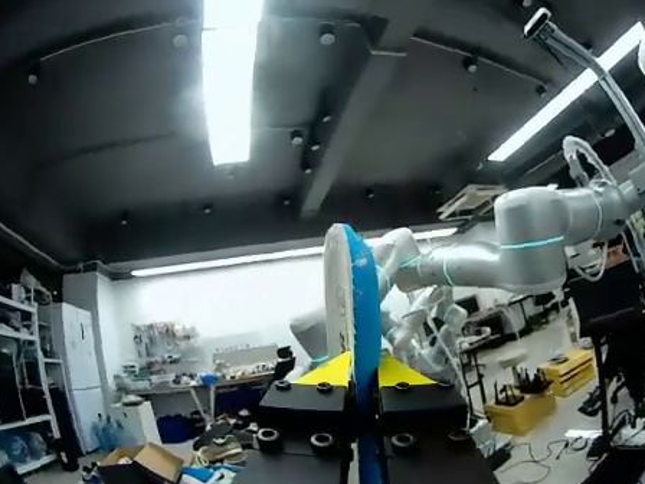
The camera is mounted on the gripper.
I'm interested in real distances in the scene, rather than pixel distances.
A straight line from pixel (x=123, y=265) to pixel (x=125, y=238) would be 1.5 ft long.
Subtracting the depth of pixel (x=442, y=42) from that of pixel (x=123, y=265) gives 6.1 ft.
From the lens, pixel (x=125, y=238) is about 14.1 ft away.
The distance between the lens and pixel (x=177, y=180) is 12.5 ft.
In terms of distance to the camera, between pixel (x=511, y=150) and pixel (x=490, y=272) the larger belongs to pixel (x=511, y=150).
The range from the camera to pixel (x=602, y=75) is 1.5 ft.
Pixel (x=490, y=272) lies at a distance from pixel (x=177, y=180) of about 13.6 ft.
